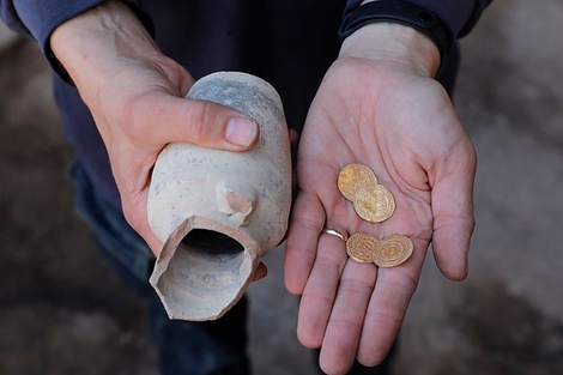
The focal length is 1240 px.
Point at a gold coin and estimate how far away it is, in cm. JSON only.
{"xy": [374, 204], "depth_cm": 64.0}
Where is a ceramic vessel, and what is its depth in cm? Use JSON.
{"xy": [219, 204], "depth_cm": 57.1}
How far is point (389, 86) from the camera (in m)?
0.651
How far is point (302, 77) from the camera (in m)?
0.715
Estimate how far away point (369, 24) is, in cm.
67.6
